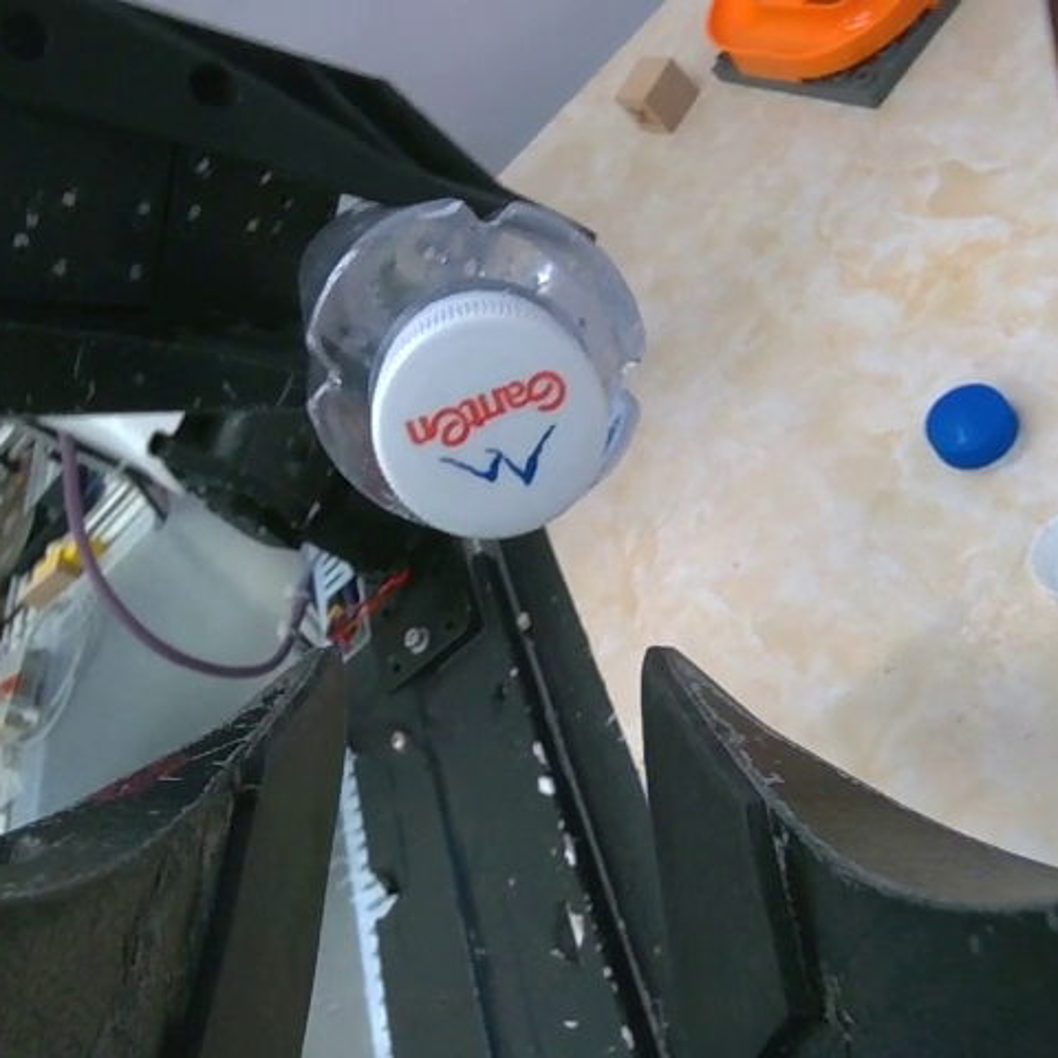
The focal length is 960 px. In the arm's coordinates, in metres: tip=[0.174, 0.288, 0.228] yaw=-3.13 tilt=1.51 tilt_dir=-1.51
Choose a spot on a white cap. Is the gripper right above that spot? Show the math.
White cap: at (490, 408)
Going straight down, the gripper lands at: (968, 927)
Gap right in the picture ≈ 0.027 m, ignoring height (the point only appears left of the landing spot because of the viewpoint)
Gap up in the picture ≈ 0.016 m
Picture right, in the arm's axes = (cos(yaw), sin(yaw)) = (cos(-3.13), sin(-3.13)) = (-1.000, -0.012)
Picture up, in the arm's axes = (-sin(yaw), cos(yaw)) = (0.012, -1.000)
Move = gap right × picture right + gap up × picture up = 0.027 × (-1.000, -0.012) + 0.016 × (0.012, -1.000) = (-0.027, -0.016) m
Goal = tip + move = (0.174, 0.288) + (-0.027, -0.016) = (0.147, 0.272) m
Distance to move = √((-0.027)² + (-0.016)²) = 0.031 m
Lined up (within 0.02 m)? 0.031 ≥ 0.02, so no
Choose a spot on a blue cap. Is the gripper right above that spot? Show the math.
Blue cap: at (970, 428)
Going straight down, the gripper lands at: (968, 927)
Gap right in the picture ≈ 0.051 m
Gap up in the picture ≈ 0.158 m
Picture right, in the arm's axes = (cos(yaw), sin(yaw)) = (cos(-3.13), sin(-3.13)) = (-1.000, -0.012)
Picture up, in the arm's axes = (-sin(yaw), cos(yaw)) = (0.012, -1.000)
Move = gap right × picture right + gap up × picture up = 0.051 × (-1.000, -0.012) + 0.158 × (0.012, -1.000) = (-0.049, -0.159) m
Goal = tip + move = (0.174, 0.288) + (-0.049, -0.159) = (0.125, 0.129) m
Distance to move = √((-0.049)² + (-0.159)²) = 0.166 m
Lined up (within 0.02 m)? 0.166 ≥ 0.02, so no
